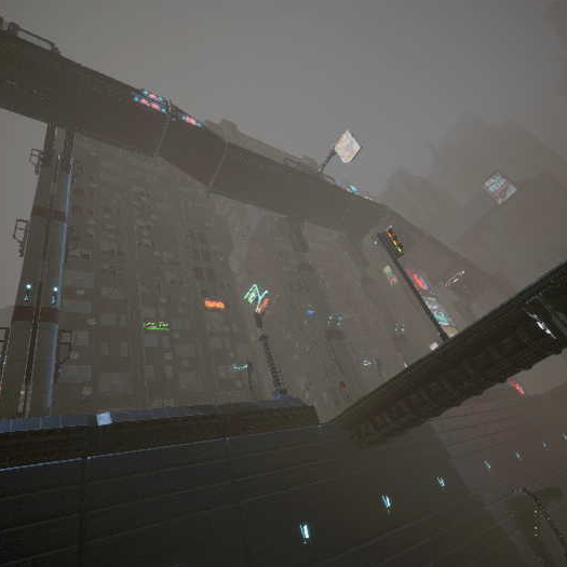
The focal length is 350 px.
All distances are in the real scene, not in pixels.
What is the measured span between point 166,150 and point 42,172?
11390mm

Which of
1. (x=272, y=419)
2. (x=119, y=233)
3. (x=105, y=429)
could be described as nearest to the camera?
(x=105, y=429)

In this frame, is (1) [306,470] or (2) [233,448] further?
(1) [306,470]

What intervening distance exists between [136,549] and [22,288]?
16.3m

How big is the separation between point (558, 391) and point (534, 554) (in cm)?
2422

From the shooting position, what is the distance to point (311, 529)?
1602 cm

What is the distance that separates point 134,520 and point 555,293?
60.5 feet

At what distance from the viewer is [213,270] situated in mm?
39306

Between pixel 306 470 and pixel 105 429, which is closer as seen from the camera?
pixel 105 429

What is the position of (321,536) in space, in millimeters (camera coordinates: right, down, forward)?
(1794, 12039, 16060)

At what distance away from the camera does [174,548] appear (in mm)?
12862

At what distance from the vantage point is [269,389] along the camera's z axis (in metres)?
44.7

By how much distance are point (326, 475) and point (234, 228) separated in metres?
46.7

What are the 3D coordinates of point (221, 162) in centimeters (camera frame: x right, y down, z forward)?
(-607, -1186, 3441)

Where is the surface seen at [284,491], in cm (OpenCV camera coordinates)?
(5, 1006, 1633)

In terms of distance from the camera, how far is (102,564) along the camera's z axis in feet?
37.4

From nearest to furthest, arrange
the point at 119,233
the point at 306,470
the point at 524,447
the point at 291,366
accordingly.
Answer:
1. the point at 306,470
2. the point at 524,447
3. the point at 119,233
4. the point at 291,366

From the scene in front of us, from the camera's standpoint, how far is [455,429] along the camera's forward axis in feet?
88.1

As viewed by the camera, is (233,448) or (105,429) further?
(233,448)

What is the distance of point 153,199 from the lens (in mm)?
41834

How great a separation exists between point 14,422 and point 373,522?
57.6 feet

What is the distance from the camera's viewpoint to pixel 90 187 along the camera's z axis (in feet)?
123

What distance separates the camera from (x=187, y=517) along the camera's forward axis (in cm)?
1355
